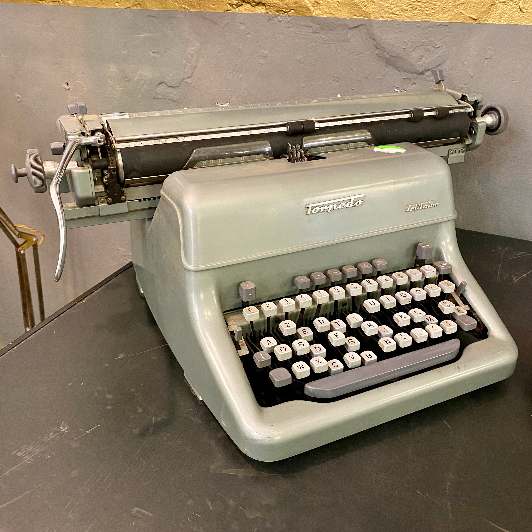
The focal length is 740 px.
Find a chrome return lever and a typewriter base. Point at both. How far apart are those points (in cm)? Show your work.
Chrome return lever: pixel (55, 191), depth ≈ 76.1 cm
Typewriter base: pixel (298, 419), depth ≈ 70.4 cm
Offset in the image plane ≈ 33.3 cm
Depth offset = 76.1 - 70.4 = 5.7 cm
Distance = √(offset in the image plane² + depth offset²) = √(33.3² + 5.7²) = 33.8 cm
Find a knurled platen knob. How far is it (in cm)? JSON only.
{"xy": [35, 171], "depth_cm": 79.3}
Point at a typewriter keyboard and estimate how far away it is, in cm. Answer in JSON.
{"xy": [351, 330], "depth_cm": 82.5}
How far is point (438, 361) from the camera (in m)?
0.775
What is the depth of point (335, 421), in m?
0.713
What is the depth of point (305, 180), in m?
0.794
